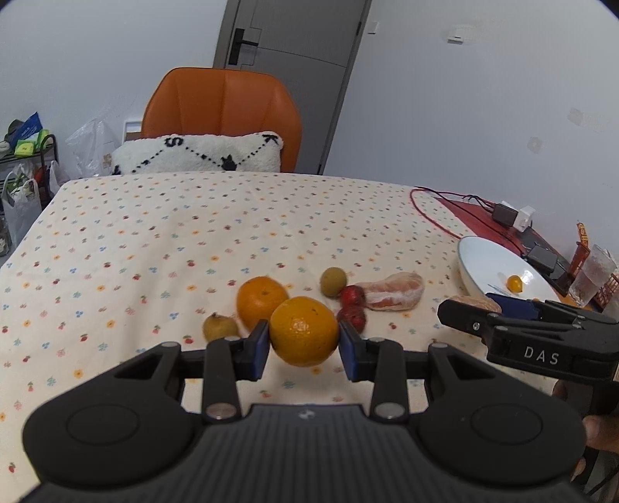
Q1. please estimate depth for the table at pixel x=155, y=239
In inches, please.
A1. Roughly 10.6 in.

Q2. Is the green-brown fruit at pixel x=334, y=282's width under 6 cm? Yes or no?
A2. Yes

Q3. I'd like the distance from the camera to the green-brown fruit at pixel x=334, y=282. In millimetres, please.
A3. It's about 257 mm away.

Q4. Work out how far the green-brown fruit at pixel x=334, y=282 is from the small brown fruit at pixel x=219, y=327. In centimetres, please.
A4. The distance is about 11.3 cm.

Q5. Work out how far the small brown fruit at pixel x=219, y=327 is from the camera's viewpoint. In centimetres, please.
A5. About 18.3 cm from the camera.

